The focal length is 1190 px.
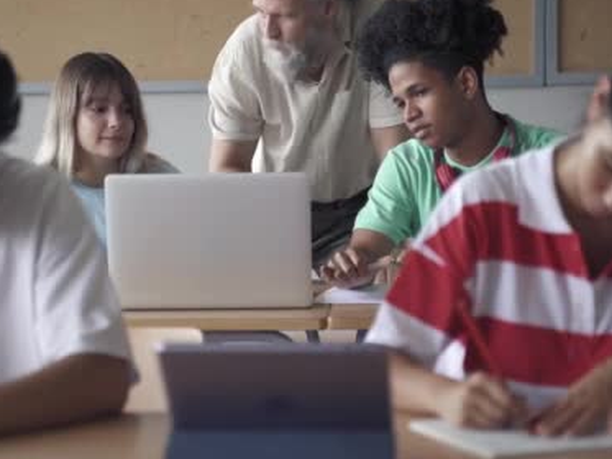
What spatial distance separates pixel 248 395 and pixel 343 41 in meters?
2.07

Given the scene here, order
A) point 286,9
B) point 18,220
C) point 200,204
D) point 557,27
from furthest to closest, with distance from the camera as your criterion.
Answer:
point 557,27
point 286,9
point 200,204
point 18,220

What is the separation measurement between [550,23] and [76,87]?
1.55m

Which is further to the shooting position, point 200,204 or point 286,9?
point 286,9

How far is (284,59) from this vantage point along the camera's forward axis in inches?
125

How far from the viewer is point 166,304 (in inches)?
95.7

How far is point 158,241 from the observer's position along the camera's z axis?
2.37m

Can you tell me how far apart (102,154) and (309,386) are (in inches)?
76.7

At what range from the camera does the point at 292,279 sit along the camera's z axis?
2.42 m

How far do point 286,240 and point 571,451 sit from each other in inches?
45.8

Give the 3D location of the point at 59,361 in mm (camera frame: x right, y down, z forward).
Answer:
(-300, 161, 1435)

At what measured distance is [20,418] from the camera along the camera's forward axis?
1.37 m

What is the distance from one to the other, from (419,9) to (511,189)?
1.12 meters

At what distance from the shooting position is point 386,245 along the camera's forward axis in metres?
2.64

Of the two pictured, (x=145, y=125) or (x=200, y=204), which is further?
(x=145, y=125)

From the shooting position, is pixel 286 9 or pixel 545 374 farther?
pixel 286 9

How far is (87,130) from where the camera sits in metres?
3.08

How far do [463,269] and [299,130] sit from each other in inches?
68.6

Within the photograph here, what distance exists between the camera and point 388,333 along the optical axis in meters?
1.54

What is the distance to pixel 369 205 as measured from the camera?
268 cm

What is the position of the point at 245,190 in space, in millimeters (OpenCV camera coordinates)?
(-120, -76, 2332)

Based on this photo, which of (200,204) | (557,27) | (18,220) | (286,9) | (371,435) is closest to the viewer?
(371,435)

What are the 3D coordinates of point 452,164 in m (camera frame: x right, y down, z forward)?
(0.32, -0.14, 2.60)
